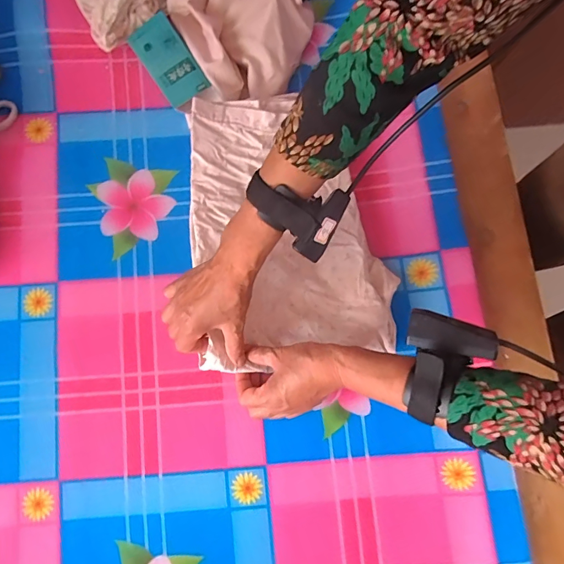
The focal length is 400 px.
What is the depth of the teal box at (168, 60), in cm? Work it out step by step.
Endpoints: (143, 23), (195, 97)
Actual span ≈ 11.9 cm
Apparent span = √((195 - 143)² + (97 - 23)²) = 90 px
Distance from the camera = focal length × actual span / apparent span = 400 × 11.9 / 90 = 52.9 cm
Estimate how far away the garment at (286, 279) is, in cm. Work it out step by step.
Endpoints: (289, 94), (289, 345)
Actual span ≈ 31.3 cm
Apparent span = 345 - 94 = 251 px
Distance from the camera = focal length × actual span / apparent span = 400 × 31.3 / 251 = 49.9 cm
